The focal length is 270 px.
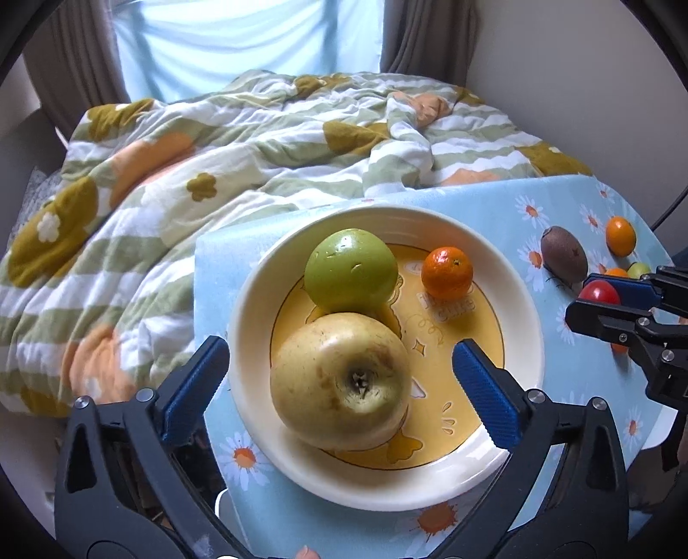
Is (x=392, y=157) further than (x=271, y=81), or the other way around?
(x=271, y=81)

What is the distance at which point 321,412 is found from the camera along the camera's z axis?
9.3cm

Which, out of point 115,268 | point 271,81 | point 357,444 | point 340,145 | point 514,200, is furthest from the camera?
point 271,81

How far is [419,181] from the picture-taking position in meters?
0.49

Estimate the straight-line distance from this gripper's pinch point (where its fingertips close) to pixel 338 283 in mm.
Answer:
26

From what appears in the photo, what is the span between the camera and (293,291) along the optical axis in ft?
0.60

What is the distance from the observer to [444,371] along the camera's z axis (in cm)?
15.5

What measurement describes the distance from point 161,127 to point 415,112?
2.260 ft

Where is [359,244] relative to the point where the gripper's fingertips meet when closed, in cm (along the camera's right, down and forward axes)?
(1.0, -4.5, 2.2)

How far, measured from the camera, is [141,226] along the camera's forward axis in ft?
1.35

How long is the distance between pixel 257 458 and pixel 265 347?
0.08 m

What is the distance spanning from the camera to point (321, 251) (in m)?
0.15

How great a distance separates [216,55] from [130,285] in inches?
44.84

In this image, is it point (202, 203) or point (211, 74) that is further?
point (211, 74)

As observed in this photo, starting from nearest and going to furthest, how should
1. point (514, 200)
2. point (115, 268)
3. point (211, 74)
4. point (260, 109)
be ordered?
point (514, 200), point (115, 268), point (260, 109), point (211, 74)

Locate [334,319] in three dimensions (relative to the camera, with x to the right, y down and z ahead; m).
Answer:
(-0.004, 0.026, 0.119)

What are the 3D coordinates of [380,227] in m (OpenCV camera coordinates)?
(0.029, -0.027, 0.199)

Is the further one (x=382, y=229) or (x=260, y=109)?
(x=260, y=109)

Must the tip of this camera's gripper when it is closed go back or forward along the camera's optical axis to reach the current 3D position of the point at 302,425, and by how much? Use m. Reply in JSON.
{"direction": "back", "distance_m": 0.034}

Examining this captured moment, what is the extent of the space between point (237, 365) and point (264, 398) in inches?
0.98

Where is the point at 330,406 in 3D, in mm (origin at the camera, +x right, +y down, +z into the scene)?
(-5, 56, 92)

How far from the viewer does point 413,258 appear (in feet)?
0.66

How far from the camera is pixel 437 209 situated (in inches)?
9.69

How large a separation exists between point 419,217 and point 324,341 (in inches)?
5.05

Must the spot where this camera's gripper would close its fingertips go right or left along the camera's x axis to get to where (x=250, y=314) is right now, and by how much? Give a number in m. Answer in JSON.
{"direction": "left", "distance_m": 0.055}

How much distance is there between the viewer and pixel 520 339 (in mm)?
148

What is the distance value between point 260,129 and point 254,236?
0.53 meters
